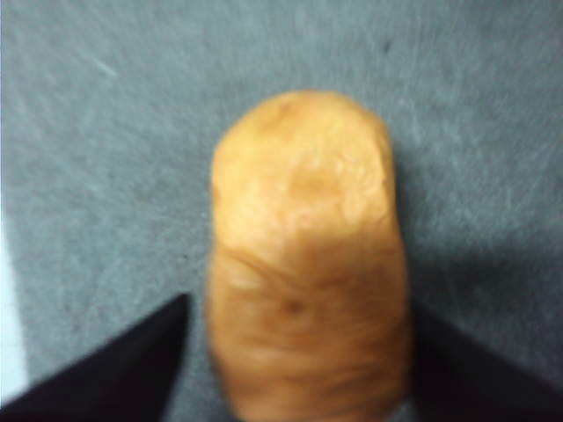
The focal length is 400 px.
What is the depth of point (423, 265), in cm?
13.9
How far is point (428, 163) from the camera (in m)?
0.14
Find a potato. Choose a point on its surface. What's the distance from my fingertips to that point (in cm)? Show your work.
Where the fingertips would meet: pixel (291, 304), depth ≈ 12.3 cm
Potato: pixel (310, 323), depth ≈ 8.7 cm
Ahead = object depth - fingertip depth = 8.7 - 12.3 = -3.6 cm
Right of the fingertips ≈ 0.4 cm
Down from the fingertips ≈ -0.5 cm
Distance = √(ahead² + right² + down²) = √((-3.6)² + 0.4² + (-0.5)²) = 3.7 cm
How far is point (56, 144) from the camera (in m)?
0.14
